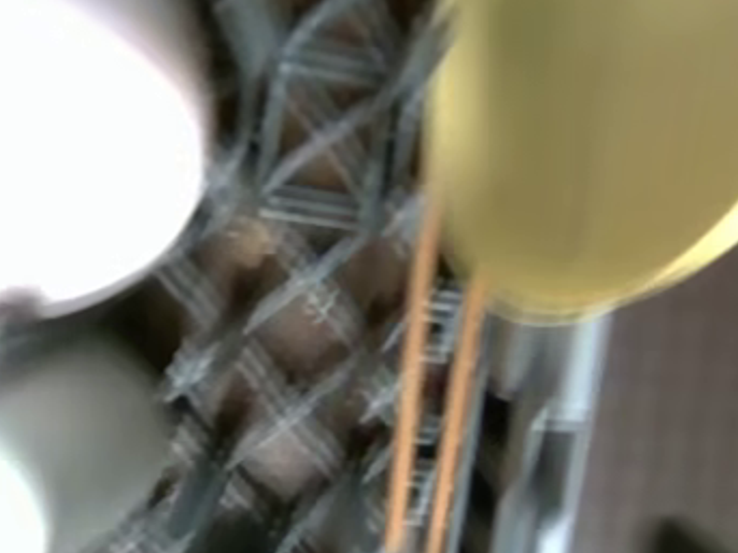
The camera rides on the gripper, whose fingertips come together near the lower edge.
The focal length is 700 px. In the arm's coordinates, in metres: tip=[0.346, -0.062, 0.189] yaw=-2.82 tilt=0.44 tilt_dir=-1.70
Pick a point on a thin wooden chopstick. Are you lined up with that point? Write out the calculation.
Thin wooden chopstick: at (450, 446)
Spot straight below the gripper: (362, 354)
Error right in the picture ≈ 0.034 m
Error up in the picture ≈ -0.037 m
Picture right, in the arm's axes = (cos(yaw), sin(yaw)) = (cos(-2.82), sin(-2.82)) = (-0.949, -0.316)
Picture up, in the arm's axes = (-sin(yaw), cos(yaw)) = (0.316, -0.949)
Move = error right * picture right + error up * picture up = 0.034 * (-0.949, -0.316) + (-0.037) * (0.316, -0.949) = (-0.044, 0.024) m
Goal = tip + move = (0.346, -0.062) + (-0.044, 0.024) = (0.302, -0.038) m
Distance to move = sqrt((-0.044)^2 + 0.024^2) = 0.050 m
Lined up (within 0.02 m)? 0.050 >= 0.02, so no
